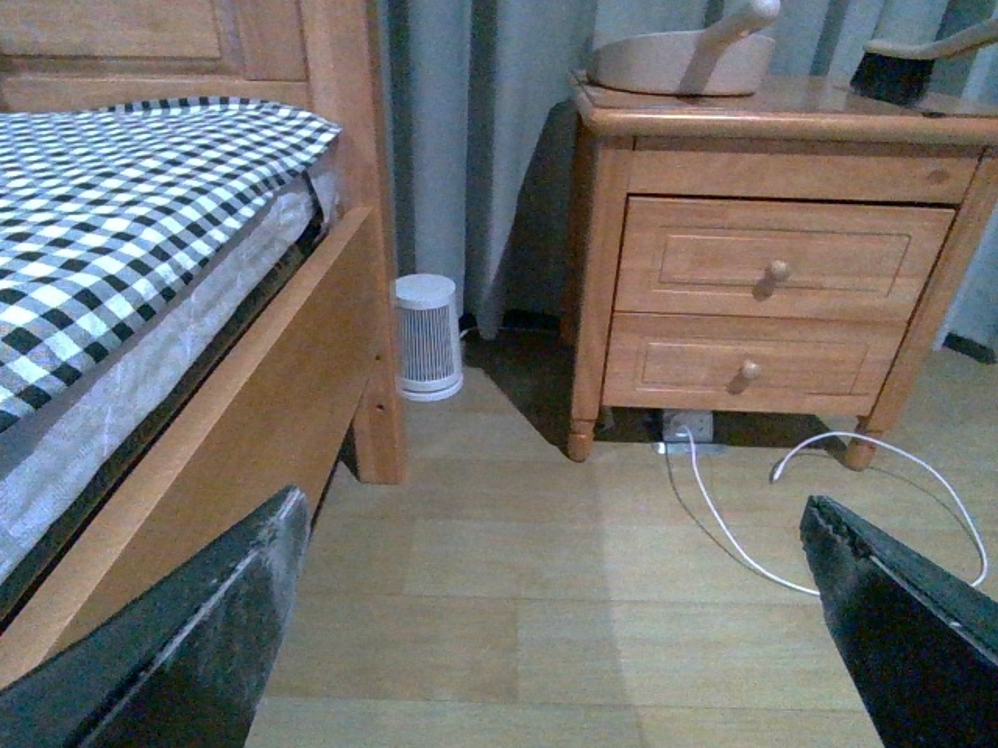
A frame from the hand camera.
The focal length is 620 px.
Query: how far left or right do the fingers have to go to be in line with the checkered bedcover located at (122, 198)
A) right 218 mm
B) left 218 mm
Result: B
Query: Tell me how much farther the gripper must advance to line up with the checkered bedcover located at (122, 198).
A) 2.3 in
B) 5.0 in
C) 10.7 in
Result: C
